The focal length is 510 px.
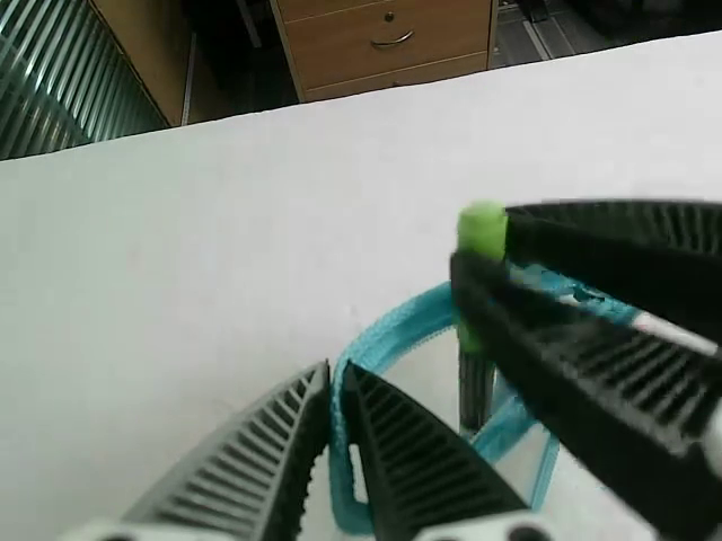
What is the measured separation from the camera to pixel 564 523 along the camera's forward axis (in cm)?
27.2

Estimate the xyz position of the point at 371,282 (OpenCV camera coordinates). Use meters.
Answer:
(0.006, 0.008, 0.360)

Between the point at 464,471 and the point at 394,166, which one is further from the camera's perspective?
the point at 394,166

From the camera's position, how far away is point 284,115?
452 millimetres

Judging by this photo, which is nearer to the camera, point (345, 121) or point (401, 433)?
point (401, 433)

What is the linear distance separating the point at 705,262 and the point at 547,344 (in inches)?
1.38

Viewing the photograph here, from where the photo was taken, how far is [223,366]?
0.340m

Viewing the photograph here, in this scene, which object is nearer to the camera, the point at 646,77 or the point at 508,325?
the point at 508,325

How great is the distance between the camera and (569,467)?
11.25 inches

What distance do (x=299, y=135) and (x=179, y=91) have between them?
981mm

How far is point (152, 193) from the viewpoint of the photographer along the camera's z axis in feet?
1.396

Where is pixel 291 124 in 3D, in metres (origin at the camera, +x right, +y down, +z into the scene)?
(-0.062, -0.128, 0.446)

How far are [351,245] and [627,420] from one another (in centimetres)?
30.9

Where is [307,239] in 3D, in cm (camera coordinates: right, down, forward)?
(-4.2, -2.4, 38.4)

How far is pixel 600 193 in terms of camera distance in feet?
1.229

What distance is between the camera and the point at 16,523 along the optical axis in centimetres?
30.4

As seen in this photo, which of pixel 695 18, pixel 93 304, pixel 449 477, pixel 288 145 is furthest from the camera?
pixel 695 18

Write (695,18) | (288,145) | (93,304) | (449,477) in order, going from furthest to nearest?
1. (695,18)
2. (288,145)
3. (93,304)
4. (449,477)

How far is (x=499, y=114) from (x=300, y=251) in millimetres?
202

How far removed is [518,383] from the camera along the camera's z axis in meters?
0.092

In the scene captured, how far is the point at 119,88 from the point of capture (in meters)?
1.029

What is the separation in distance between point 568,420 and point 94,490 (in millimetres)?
319

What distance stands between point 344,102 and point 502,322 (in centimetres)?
39.1
